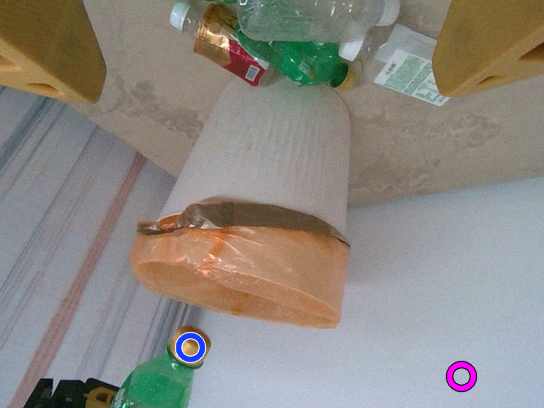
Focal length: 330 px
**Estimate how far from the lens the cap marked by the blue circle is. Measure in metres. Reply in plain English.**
The distance between the lens and the cap marked by the blue circle is 0.204m.

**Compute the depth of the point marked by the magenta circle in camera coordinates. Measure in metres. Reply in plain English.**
Relative to the camera, the point marked by the magenta circle sits at a depth of 0.497m.

